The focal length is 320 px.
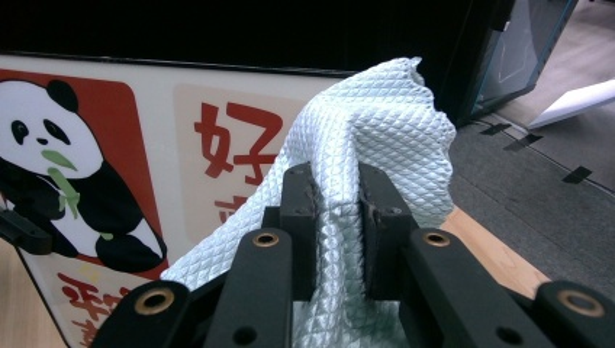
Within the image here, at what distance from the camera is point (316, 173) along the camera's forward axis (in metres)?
0.091

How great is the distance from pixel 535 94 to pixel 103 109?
2.130 metres

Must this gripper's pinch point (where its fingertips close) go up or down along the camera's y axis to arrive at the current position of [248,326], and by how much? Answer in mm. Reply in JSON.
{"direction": "down", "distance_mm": 17}

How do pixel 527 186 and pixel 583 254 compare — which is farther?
pixel 527 186

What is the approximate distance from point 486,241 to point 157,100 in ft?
1.331

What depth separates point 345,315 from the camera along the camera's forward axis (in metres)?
0.081

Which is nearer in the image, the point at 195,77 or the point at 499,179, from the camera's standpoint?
the point at 195,77

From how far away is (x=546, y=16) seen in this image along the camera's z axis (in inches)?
55.49

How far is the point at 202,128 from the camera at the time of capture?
0.527ft

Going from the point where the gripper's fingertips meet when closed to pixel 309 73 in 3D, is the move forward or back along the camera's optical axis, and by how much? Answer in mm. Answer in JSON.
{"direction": "forward", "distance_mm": 23}

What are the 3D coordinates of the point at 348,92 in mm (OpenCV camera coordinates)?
(14, -27, 104)

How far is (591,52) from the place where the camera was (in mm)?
2028

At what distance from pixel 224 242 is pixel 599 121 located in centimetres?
209.5

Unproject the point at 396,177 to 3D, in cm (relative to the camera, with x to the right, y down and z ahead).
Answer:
(3.1, 0.1, 10.7)

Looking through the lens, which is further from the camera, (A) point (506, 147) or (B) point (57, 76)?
(A) point (506, 147)

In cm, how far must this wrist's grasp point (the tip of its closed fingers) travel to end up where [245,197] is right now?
7.3

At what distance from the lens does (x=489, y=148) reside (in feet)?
4.772

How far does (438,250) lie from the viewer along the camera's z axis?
0.213ft

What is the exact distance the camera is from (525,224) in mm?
1166

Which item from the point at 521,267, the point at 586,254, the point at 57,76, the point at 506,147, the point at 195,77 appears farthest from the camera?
the point at 506,147

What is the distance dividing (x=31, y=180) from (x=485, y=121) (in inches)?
70.56

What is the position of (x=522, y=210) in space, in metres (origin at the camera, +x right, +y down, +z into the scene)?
(0.835, 0.144, 1.207)

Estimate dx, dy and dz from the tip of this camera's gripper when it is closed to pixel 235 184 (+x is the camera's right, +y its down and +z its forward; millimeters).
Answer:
(-47, -1, 58)

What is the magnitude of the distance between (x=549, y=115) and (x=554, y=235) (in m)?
0.709

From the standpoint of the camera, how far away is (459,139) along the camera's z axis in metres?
1.508

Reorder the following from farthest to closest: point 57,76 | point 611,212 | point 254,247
point 611,212, point 57,76, point 254,247

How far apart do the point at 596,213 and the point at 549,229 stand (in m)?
0.215
